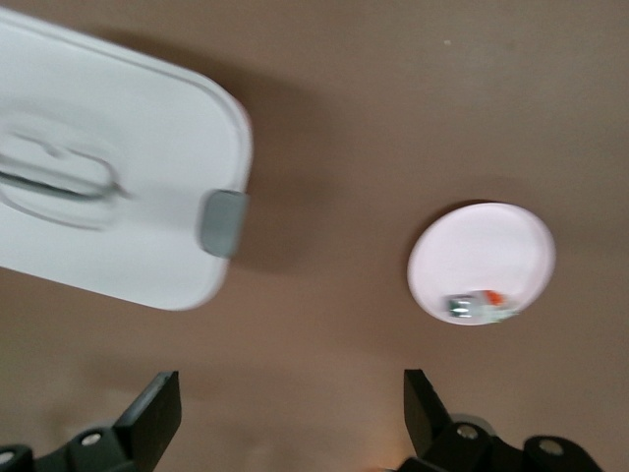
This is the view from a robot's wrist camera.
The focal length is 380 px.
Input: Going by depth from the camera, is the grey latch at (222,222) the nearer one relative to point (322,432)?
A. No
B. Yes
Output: B.
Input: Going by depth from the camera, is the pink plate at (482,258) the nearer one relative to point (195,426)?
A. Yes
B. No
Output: A.
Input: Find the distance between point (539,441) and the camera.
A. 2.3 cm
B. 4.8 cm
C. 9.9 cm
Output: C.
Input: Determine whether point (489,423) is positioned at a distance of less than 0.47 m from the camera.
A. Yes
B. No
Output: B.
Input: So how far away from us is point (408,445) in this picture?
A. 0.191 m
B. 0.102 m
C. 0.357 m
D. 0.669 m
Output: D.
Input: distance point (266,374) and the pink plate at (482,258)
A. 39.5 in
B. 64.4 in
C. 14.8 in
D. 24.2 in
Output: C.
